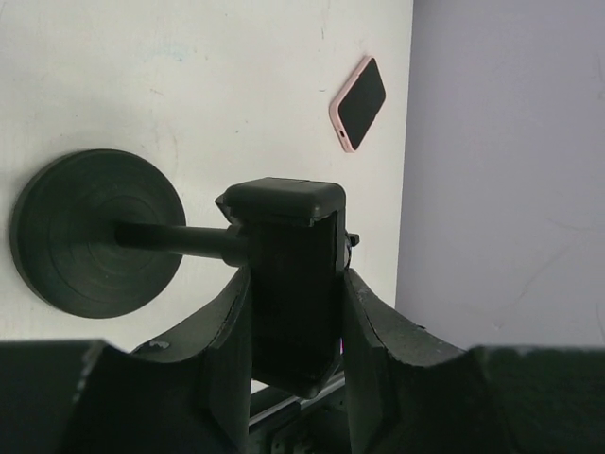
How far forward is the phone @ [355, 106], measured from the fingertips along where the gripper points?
Looks like 373 millimeters.

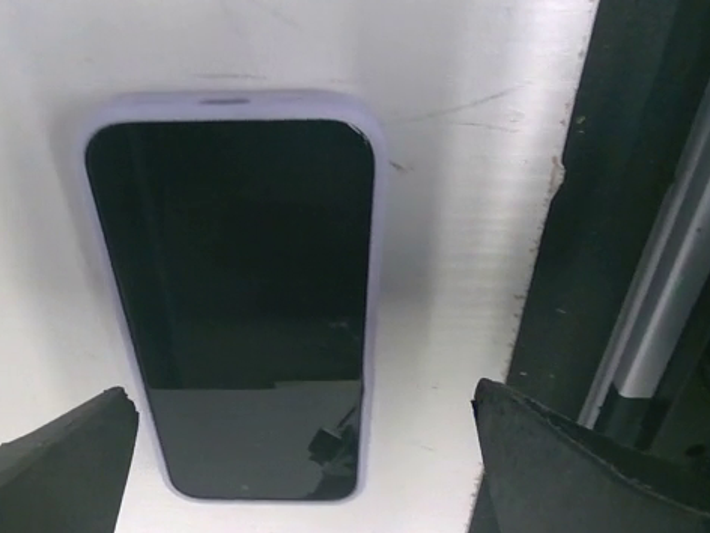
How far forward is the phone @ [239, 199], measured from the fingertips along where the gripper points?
Looks like 38 millimeters.

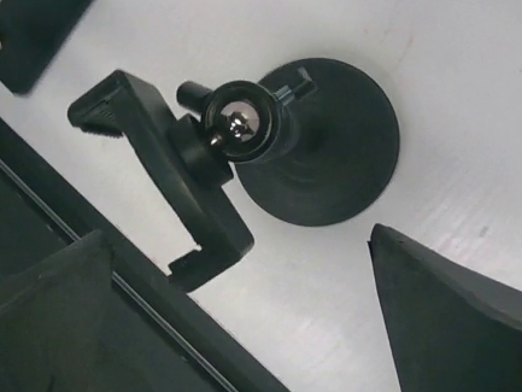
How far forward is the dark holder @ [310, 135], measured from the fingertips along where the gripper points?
Looks like 137 millimeters.

